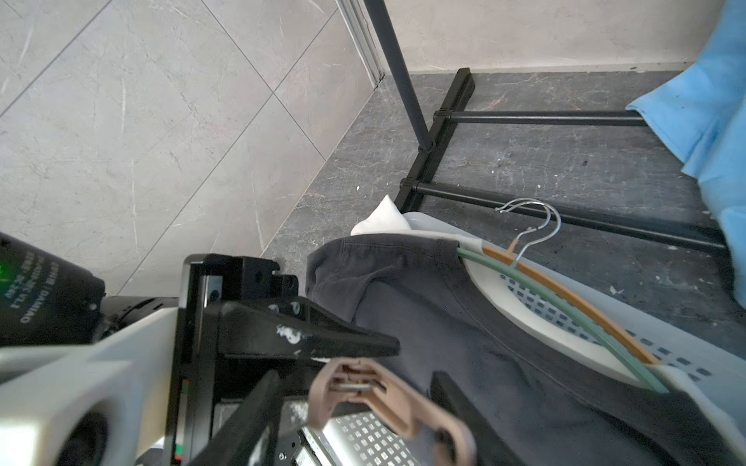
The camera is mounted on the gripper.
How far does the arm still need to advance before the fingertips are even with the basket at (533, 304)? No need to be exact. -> 13 centimeters
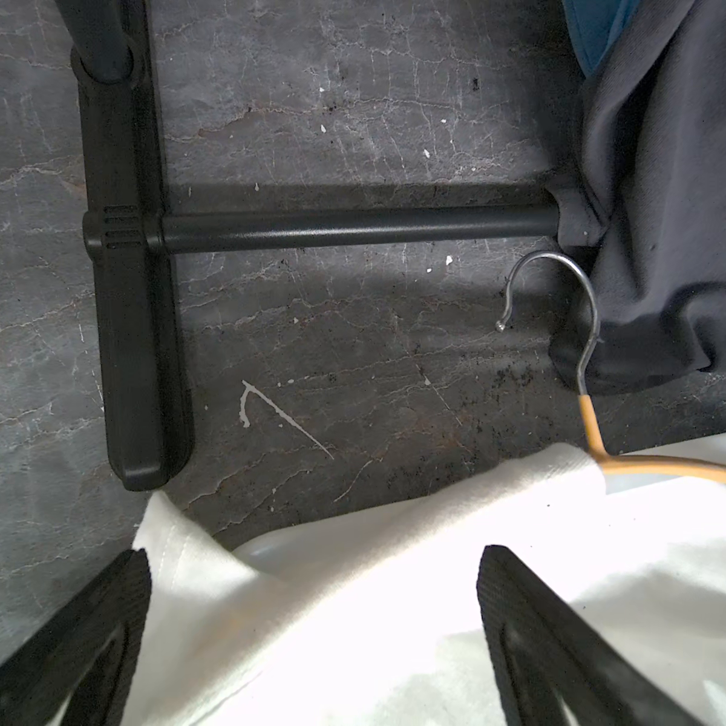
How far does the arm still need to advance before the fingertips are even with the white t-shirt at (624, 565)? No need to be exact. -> 8 centimeters
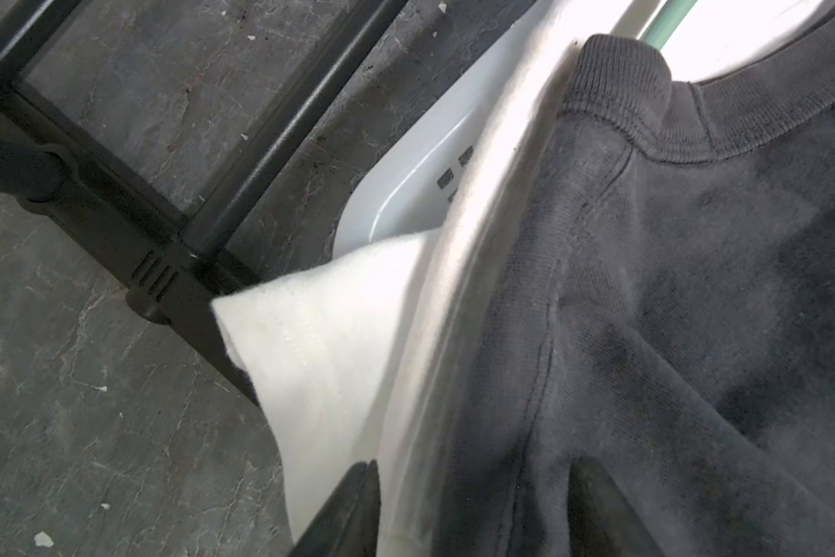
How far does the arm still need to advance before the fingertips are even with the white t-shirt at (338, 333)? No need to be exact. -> 4 centimeters
